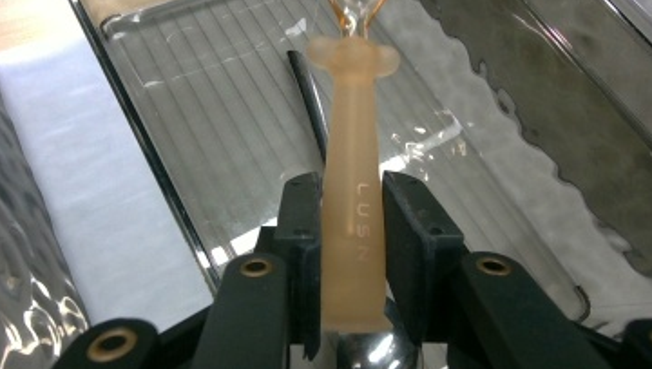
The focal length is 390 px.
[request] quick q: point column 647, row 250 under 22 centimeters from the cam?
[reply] yes
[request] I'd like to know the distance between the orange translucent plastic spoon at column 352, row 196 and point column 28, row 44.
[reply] approximately 20.9 centimeters
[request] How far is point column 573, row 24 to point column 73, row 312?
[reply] approximately 23.9 centimeters
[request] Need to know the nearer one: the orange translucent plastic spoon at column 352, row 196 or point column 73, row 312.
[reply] the orange translucent plastic spoon at column 352, row 196
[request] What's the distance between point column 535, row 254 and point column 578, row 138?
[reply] approximately 6.7 centimeters
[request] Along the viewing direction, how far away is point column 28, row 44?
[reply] approximately 19.8 centimeters
